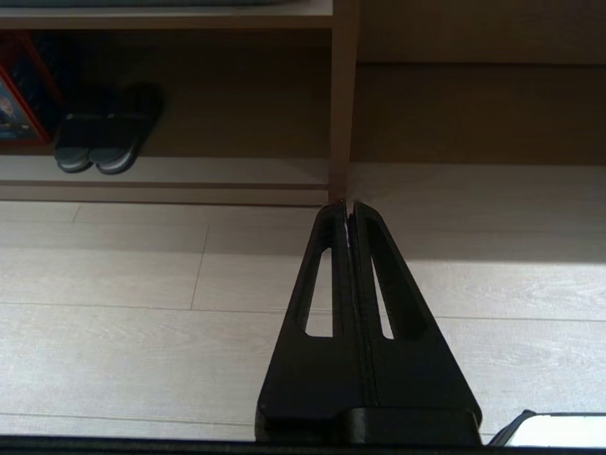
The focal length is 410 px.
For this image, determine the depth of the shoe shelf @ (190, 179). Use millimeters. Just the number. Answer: 877
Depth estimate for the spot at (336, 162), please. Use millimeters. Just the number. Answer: 797
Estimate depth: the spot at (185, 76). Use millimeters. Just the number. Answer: 1080
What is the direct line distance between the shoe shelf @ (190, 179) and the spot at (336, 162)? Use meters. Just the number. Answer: 0.315
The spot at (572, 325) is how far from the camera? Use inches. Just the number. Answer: 28.9
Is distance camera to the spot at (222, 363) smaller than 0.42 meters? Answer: Nope
